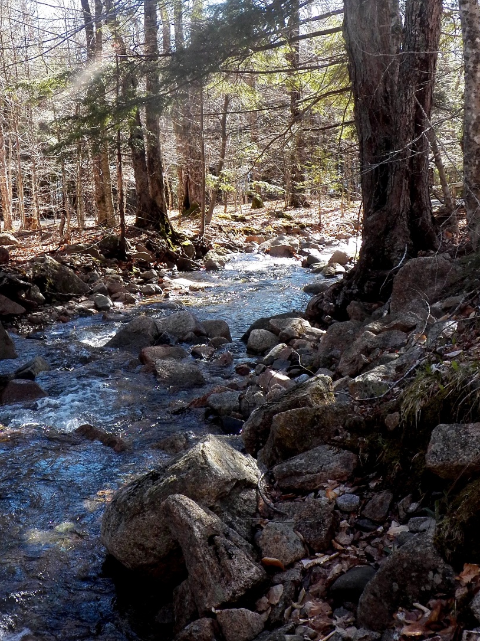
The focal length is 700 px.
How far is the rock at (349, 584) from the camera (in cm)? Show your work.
Endpoints: (362, 565), (339, 602)
Actual span ≈ 22.9 cm
Apparent span = √((362 - 339)² + (602 - 565)²) = 44 px
Distance from the camera = focal length · actual span / apparent span = 700 · 22.9 / 44 = 364.3 cm
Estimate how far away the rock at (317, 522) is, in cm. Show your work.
Endpoints: (314, 499), (314, 550)
Actual span ≈ 30.9 cm
Apparent span = 550 - 499 = 51 px
Distance from the camera = focal length · actual span / apparent span = 700 · 30.9 / 51 = 424.1 cm
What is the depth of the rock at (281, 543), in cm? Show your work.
Endpoints: (255, 543), (303, 543)
Actual span ≈ 27.9 cm
Apparent span = 303 - 255 = 48 px
Distance from the camera = focal length · actual span / apparent span = 700 · 27.9 / 48 = 406.9 cm
